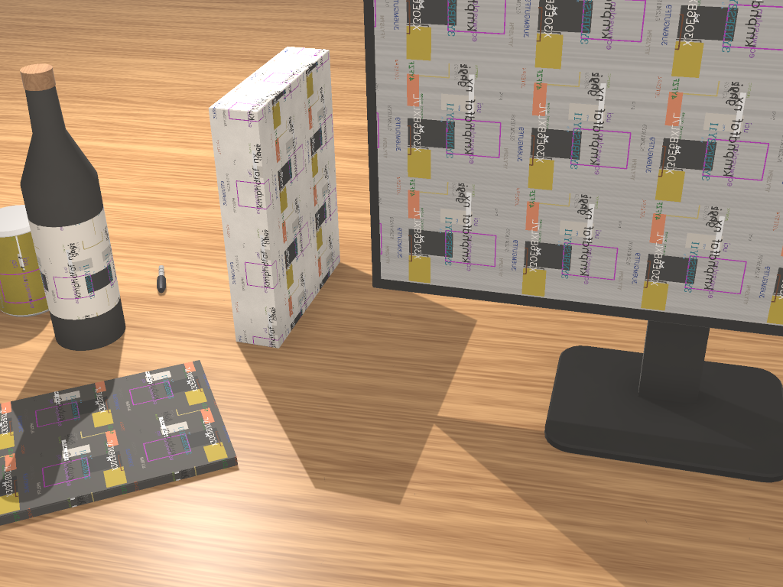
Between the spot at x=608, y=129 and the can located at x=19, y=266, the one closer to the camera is the spot at x=608, y=129.
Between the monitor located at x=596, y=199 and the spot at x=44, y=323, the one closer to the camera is the monitor located at x=596, y=199.
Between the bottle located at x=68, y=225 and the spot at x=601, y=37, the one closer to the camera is the spot at x=601, y=37.
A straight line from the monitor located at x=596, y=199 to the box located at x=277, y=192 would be 32.7 cm long.
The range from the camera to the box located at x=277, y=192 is 100.3 cm.
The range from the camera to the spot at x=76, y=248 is 101.0 cm.
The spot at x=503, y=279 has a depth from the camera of 92.8 cm.
